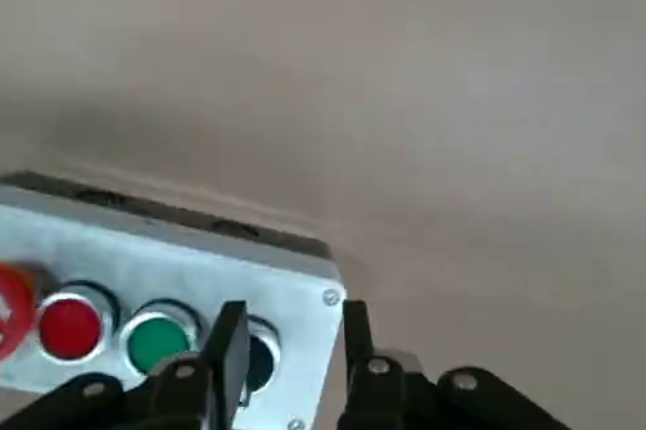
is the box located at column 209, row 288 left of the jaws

Yes

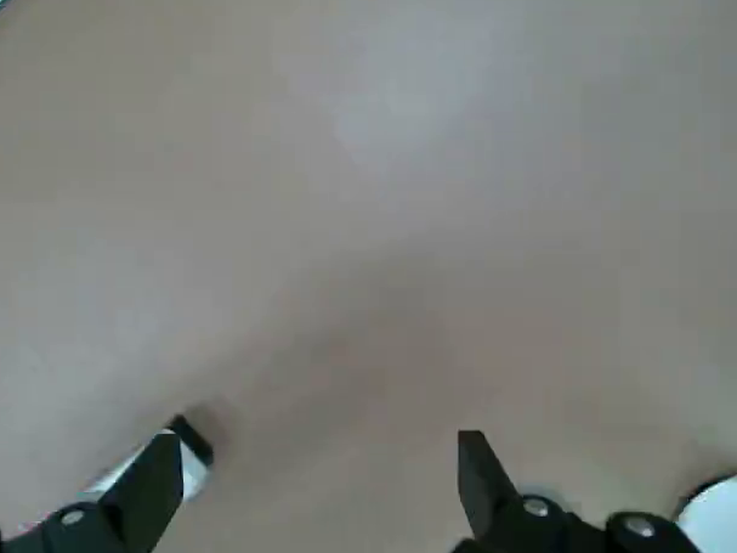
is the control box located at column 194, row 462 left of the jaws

Yes

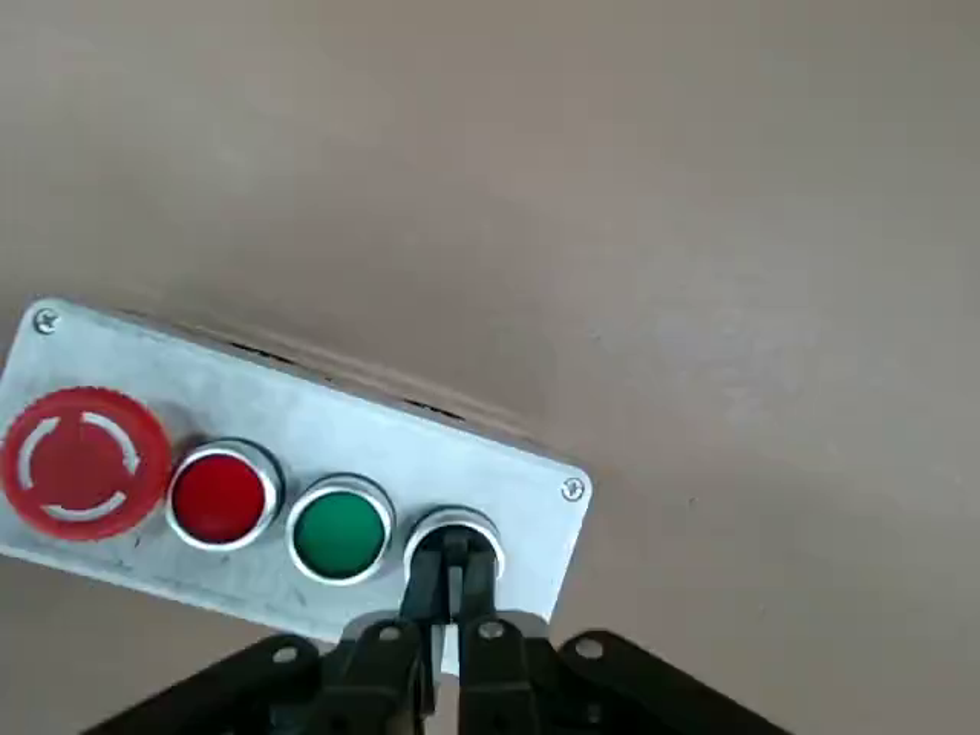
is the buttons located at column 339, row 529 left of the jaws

Yes

